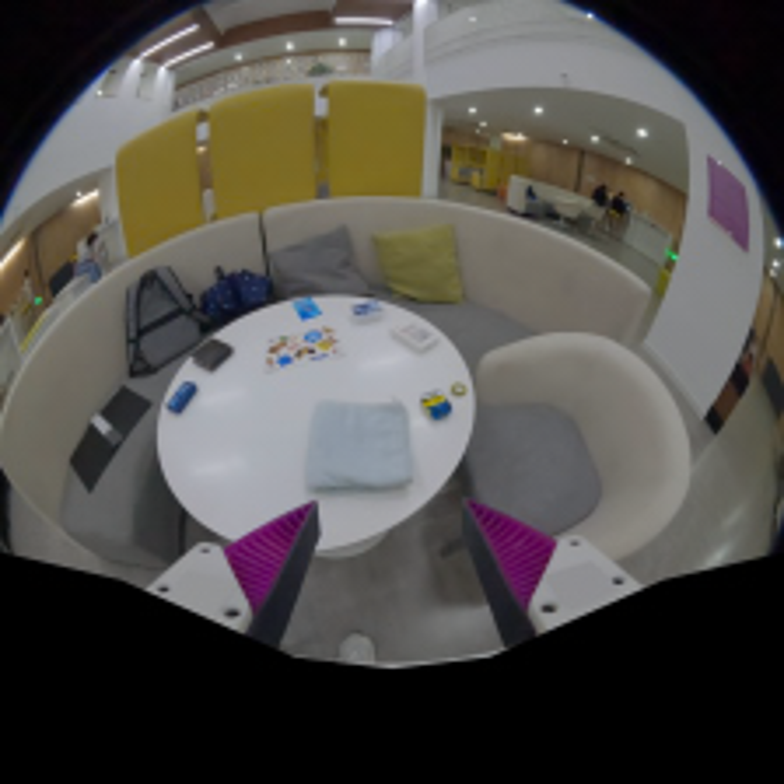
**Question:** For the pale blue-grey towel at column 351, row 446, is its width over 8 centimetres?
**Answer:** yep

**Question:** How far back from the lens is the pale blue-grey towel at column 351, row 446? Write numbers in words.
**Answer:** fifty-nine centimetres

